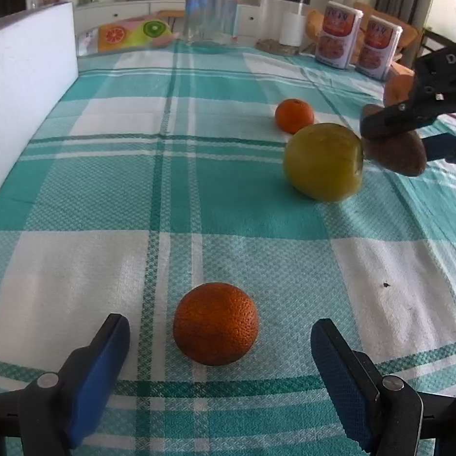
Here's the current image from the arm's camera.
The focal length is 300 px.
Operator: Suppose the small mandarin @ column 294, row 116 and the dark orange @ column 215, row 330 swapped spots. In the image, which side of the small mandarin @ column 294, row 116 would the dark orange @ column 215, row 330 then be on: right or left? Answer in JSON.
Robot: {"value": "right"}
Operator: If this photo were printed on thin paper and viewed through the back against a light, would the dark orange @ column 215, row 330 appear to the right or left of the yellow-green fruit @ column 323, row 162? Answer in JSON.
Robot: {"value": "right"}
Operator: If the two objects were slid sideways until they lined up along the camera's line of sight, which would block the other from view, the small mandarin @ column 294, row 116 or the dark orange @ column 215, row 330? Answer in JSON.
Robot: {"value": "the dark orange"}
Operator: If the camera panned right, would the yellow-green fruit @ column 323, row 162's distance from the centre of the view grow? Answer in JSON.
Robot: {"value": "no"}
